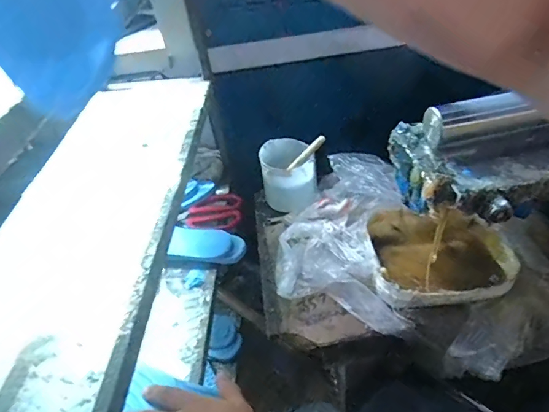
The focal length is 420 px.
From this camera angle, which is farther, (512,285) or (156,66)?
(156,66)

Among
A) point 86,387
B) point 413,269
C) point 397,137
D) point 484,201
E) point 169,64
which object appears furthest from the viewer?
point 169,64

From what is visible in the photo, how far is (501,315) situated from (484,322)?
22mm

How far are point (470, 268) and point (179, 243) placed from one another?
436 mm

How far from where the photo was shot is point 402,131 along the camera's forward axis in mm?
476

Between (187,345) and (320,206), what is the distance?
27.0 cm

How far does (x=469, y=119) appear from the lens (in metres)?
0.417

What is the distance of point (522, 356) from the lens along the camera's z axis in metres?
0.526

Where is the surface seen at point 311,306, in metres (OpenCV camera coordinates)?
(0.058, 0.158, 0.660)

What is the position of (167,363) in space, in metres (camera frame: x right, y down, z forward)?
(-0.138, 0.204, 0.544)

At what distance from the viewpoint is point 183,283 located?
0.644 m

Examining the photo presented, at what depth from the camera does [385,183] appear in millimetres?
627

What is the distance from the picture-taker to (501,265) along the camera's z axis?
0.552m

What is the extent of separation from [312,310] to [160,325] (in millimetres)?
231

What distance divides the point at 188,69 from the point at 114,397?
1.911 ft

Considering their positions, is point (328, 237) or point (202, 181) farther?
point (202, 181)

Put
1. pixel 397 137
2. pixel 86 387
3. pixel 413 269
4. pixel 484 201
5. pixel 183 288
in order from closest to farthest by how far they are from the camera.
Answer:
pixel 86 387 < pixel 484 201 < pixel 397 137 < pixel 413 269 < pixel 183 288

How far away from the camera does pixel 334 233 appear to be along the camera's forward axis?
57.6 cm

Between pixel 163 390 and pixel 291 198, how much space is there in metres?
0.363

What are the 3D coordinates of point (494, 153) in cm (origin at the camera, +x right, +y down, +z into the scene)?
(22.4, -5.3, 42.6)

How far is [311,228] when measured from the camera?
577 mm

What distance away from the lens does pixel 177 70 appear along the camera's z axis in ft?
2.471

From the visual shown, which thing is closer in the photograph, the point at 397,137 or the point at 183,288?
the point at 397,137
